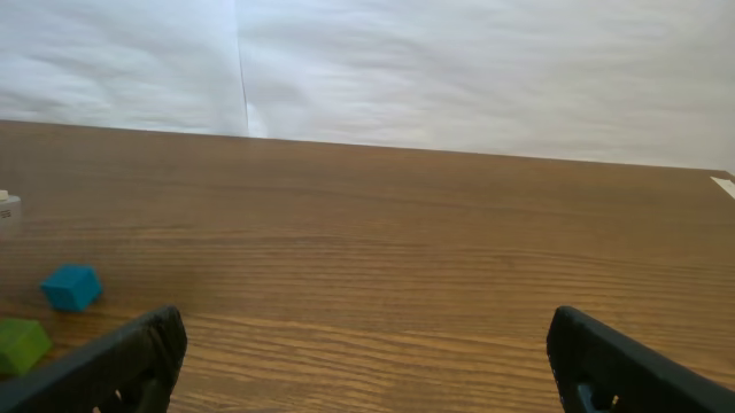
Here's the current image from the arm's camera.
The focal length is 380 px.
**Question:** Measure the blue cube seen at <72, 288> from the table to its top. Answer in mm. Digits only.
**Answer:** 27

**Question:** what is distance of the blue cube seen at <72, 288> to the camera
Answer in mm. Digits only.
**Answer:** 303

